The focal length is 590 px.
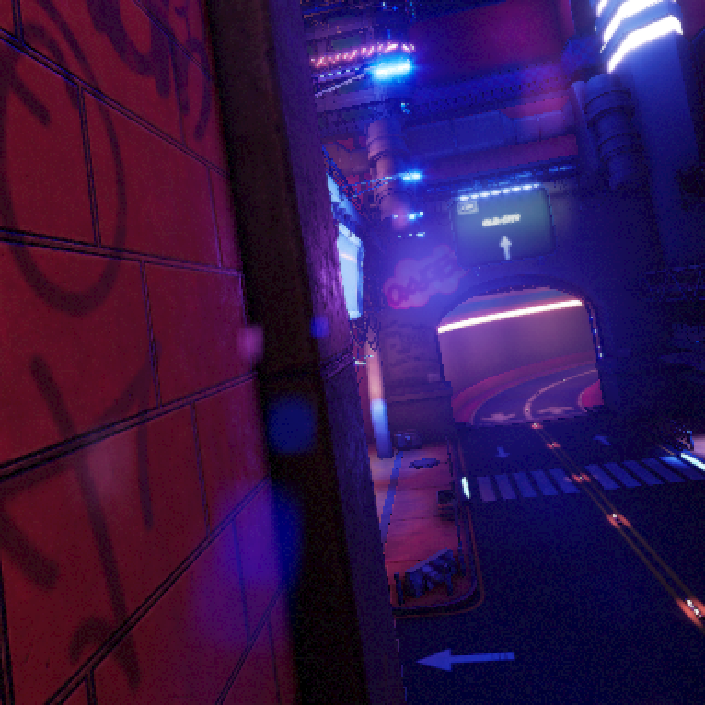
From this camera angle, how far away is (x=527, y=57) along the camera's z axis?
54.2 meters

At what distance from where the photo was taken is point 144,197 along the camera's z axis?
6.39 feet

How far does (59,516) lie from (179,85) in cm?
179

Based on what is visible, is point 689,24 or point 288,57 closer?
point 288,57

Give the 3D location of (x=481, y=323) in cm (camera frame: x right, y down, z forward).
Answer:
(1541, -398, 7150)

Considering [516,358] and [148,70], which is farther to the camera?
[516,358]

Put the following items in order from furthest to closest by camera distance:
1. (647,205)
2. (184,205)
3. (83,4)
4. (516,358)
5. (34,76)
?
(516,358) > (647,205) > (184,205) > (83,4) > (34,76)

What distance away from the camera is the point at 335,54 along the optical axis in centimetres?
5563

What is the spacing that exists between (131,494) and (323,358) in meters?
1.48

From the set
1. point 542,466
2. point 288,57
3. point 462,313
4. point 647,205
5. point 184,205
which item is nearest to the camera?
point 184,205

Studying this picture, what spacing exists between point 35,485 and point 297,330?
171cm

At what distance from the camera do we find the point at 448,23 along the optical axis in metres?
54.8

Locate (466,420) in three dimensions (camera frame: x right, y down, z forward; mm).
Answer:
(10114, 5679, 54338)

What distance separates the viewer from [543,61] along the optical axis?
5406 cm

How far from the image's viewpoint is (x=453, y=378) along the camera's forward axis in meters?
62.9

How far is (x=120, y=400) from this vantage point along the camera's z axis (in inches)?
66.5

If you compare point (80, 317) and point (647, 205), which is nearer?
point (80, 317)

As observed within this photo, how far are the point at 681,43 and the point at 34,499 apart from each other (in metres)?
51.1

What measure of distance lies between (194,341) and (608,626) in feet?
70.7

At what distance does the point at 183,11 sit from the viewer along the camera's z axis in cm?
250

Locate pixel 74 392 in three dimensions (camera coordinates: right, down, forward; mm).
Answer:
(-696, 92, 1481)

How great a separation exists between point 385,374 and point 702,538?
26166mm

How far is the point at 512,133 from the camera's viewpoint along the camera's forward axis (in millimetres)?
46483
